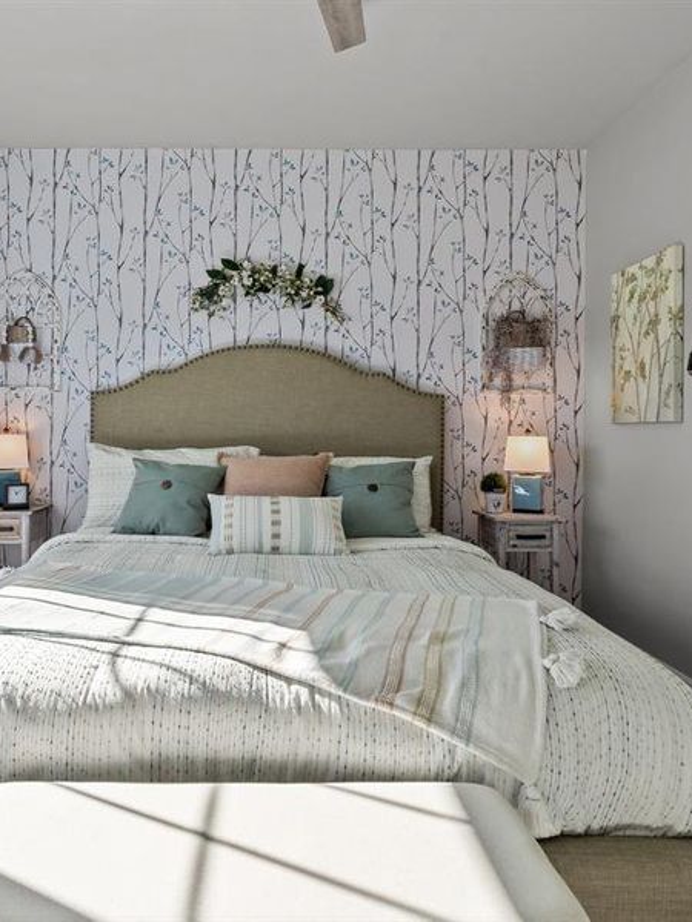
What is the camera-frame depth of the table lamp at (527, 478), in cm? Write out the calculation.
Edges: (527, 433), (527, 513)
Real size across the view ≈ 40.8 cm
Size in the image = 513 − 433 = 80 px
Focal length ≈ 760 px
Distance = focal length × real size / size in the image = 760 × 40.8 / 80 = 387.6 cm
